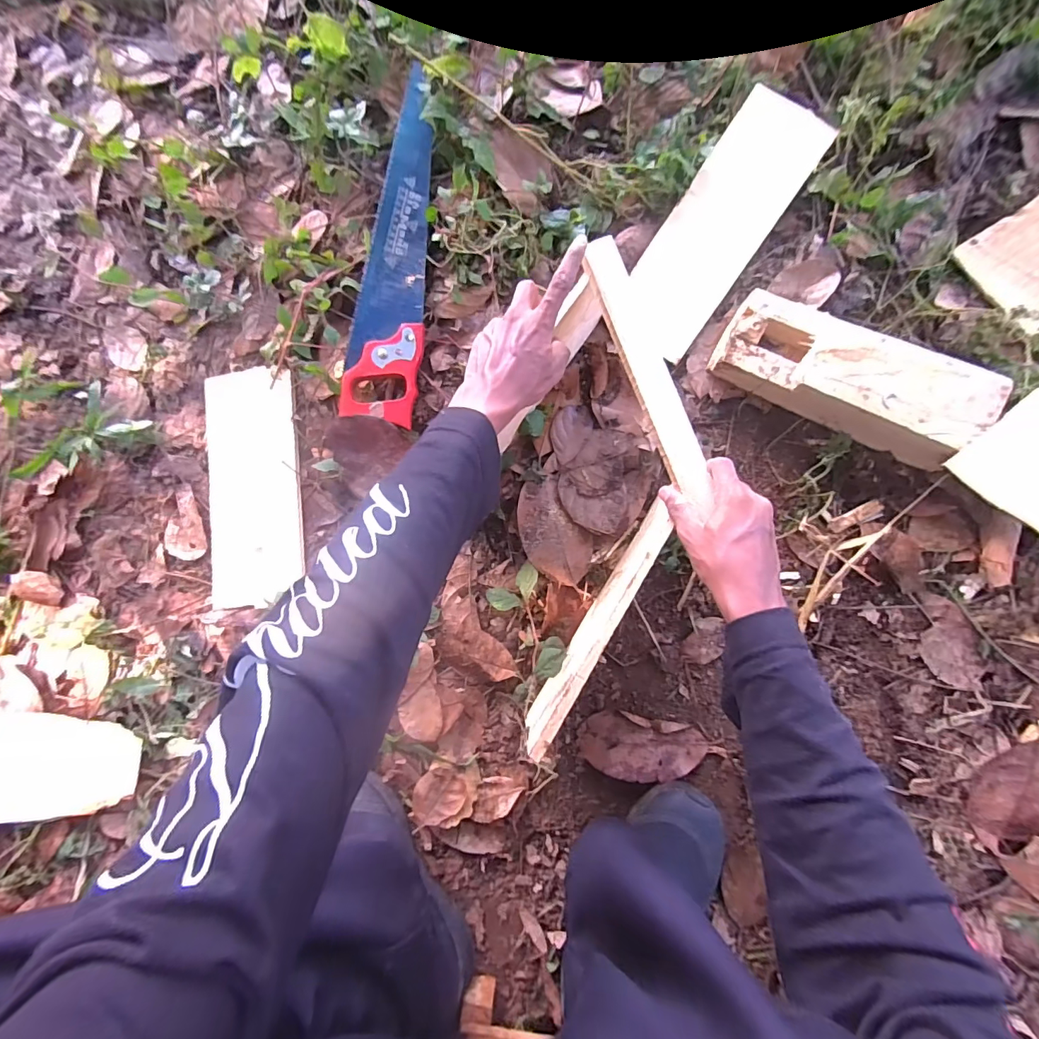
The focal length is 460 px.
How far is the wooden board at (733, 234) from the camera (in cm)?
54.6
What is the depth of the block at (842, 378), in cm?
49.3
